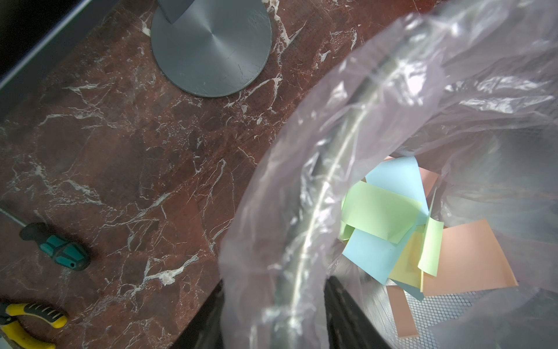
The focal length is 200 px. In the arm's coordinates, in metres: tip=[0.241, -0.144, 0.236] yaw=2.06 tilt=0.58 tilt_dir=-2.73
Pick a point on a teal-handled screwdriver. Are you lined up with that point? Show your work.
Teal-handled screwdriver: pixel (66, 252)
Spot straight below the gripper: (271, 222)
Gap right in the picture ≈ -0.295 m
Gap up in the picture ≈ -0.035 m
Picture right, in the arm's axes = (cos(yaw), sin(yaw)) = (cos(2.06), sin(2.06)) = (-0.470, 0.883)
Picture up, in the arm's axes = (-sin(yaw), cos(yaw)) = (-0.883, -0.470)
Move = gap right × picture right + gap up × picture up = -0.295 × (-0.470, 0.883) + (-0.035) × (-0.883, -0.470) = (0.170, -0.244) m
New position = tip + move = (0.241, -0.144) + (0.170, -0.244) = (0.411, -0.388) m
Distance to move = √(0.170² + (-0.244)²) = 0.297 m
Lined up (within 0.02 m)? 0.297 ≥ 0.02, so no
